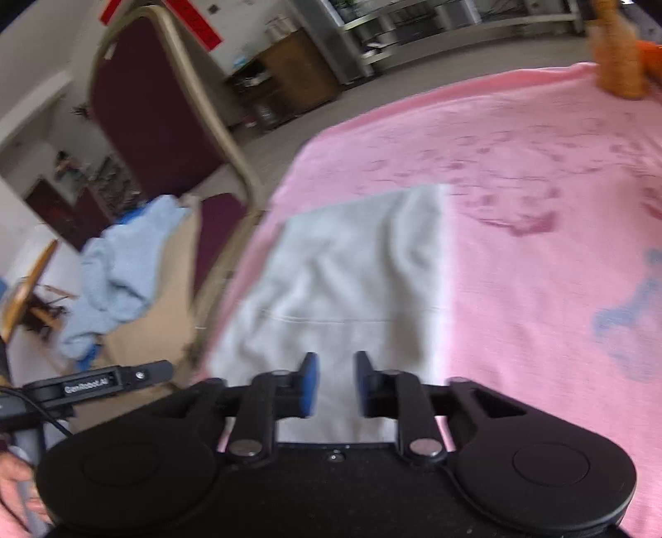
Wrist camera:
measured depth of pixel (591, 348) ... 0.144 m
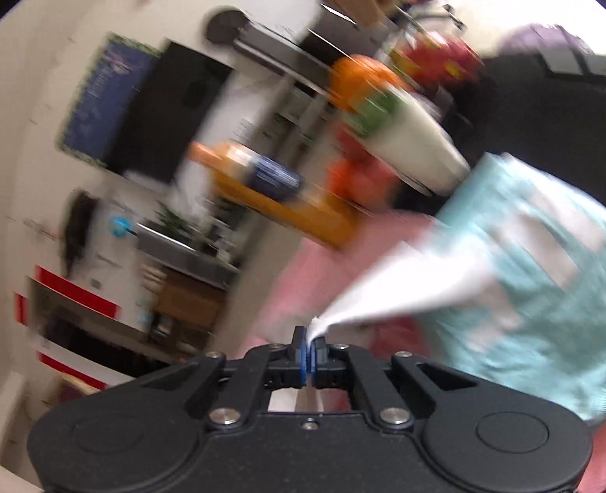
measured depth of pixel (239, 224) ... 2.327 m
